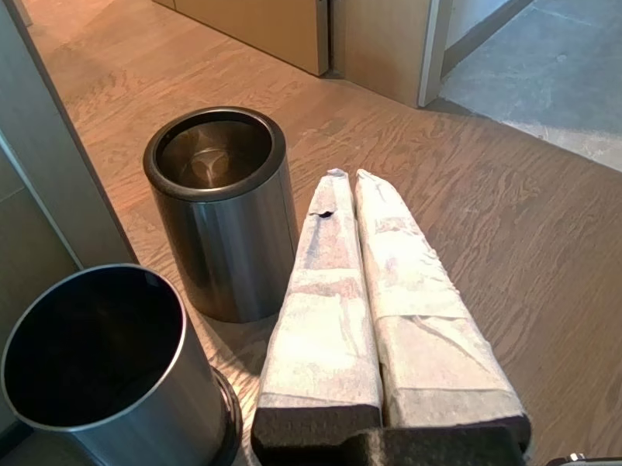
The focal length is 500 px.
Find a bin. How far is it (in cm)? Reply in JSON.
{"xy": [219, 207], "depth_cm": 68.7}
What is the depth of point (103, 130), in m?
1.28
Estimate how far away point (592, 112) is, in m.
1.26
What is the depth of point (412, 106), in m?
1.30
